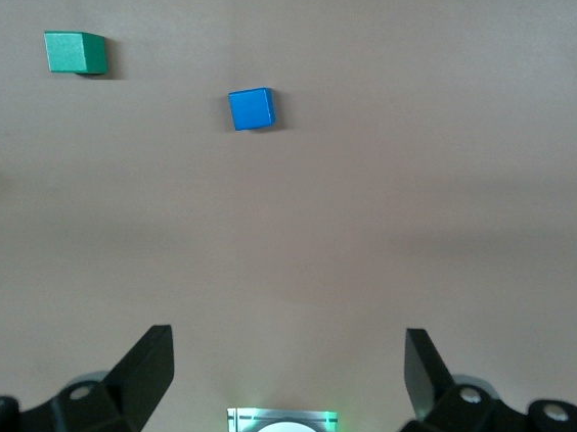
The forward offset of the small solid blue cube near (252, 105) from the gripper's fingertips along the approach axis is 0.373 m.
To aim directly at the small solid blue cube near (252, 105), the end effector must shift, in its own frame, up.
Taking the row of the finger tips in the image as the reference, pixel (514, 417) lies below it.
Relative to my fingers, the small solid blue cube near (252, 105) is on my left.
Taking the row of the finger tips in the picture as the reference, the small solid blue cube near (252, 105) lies above it.
